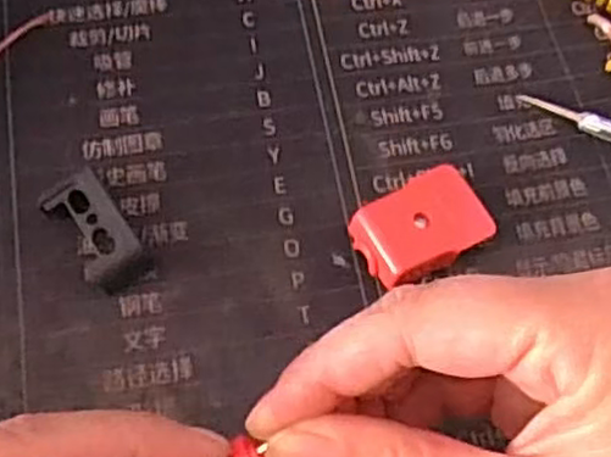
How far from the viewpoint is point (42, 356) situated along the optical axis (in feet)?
0.84

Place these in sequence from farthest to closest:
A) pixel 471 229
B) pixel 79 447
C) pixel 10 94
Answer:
pixel 10 94 → pixel 471 229 → pixel 79 447

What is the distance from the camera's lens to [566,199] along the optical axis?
282 mm

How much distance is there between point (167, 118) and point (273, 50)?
4.6 centimetres

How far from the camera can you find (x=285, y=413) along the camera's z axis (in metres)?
0.19

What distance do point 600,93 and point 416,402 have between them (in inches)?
5.76

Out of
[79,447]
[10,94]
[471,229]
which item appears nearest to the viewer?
[79,447]

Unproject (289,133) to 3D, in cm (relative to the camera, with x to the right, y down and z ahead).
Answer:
(-0.5, -3.2, 29.2)

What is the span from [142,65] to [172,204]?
0.184 feet

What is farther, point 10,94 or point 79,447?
point 10,94

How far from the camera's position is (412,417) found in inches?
8.53

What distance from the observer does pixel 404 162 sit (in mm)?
288

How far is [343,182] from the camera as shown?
0.932 ft

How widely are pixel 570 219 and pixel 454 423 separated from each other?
9.1cm

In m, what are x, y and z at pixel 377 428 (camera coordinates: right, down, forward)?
(0.016, 0.044, 0.186)

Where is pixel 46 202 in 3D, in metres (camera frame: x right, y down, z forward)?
(-0.081, -0.008, 0.269)

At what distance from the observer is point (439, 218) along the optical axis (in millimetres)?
268

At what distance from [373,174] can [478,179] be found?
0.116ft

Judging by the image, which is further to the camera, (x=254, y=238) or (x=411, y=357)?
(x=254, y=238)

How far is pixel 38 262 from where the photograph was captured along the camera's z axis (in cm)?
27.0

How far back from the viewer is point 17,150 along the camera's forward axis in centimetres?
28.6

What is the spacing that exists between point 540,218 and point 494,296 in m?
0.11

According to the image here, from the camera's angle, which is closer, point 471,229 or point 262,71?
point 471,229
